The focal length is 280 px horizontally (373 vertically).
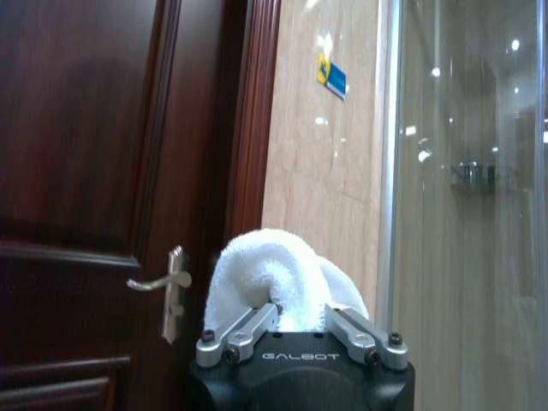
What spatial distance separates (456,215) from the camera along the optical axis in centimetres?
82.4

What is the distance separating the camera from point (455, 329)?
768mm

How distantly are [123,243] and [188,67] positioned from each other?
335mm

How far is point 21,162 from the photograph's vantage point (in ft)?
1.58

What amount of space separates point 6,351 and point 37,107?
0.32 metres

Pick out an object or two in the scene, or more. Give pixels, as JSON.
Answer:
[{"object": "towel", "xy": [272, 276]}]

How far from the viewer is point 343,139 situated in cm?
83.4

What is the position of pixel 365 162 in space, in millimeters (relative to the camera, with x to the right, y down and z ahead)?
(282, -113, 899)

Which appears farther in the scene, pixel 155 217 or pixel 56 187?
pixel 155 217

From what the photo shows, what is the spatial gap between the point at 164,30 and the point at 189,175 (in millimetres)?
252

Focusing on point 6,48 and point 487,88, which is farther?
point 487,88

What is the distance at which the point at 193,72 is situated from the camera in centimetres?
66.1

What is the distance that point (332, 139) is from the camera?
803 mm

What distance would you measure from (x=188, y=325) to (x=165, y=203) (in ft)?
0.70

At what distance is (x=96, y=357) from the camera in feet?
1.75

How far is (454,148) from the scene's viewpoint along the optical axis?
33.92 inches

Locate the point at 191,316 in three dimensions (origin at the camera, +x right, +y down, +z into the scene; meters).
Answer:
(-0.198, 0.184, 0.634)

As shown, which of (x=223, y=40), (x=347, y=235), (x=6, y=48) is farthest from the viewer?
(x=347, y=235)
